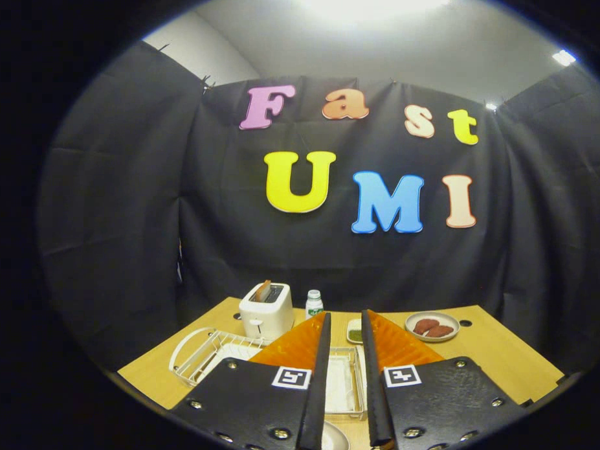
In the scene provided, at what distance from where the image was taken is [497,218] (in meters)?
0.734

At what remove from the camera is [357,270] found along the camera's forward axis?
87.2 cm

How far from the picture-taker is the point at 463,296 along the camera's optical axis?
2.467 feet

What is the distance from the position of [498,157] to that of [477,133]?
208 millimetres

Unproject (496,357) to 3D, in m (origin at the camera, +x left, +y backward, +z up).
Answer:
(-0.491, -0.258, -0.421)

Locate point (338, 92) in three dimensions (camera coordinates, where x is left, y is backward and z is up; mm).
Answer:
(-156, -934, 834)

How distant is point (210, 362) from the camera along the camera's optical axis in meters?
0.416

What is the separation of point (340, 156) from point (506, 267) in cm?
108.7

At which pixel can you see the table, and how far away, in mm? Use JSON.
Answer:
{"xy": [498, 358], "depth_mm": 251}

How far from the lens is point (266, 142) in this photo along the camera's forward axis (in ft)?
3.108

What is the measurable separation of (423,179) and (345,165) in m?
0.376

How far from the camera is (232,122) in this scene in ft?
3.154

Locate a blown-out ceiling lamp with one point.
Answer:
(373,1)

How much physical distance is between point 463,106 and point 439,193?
0.769 meters

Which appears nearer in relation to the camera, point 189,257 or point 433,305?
point 433,305

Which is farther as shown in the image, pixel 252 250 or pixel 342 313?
pixel 252 250

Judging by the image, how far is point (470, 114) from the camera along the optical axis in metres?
0.809

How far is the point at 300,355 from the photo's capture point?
0.084 meters
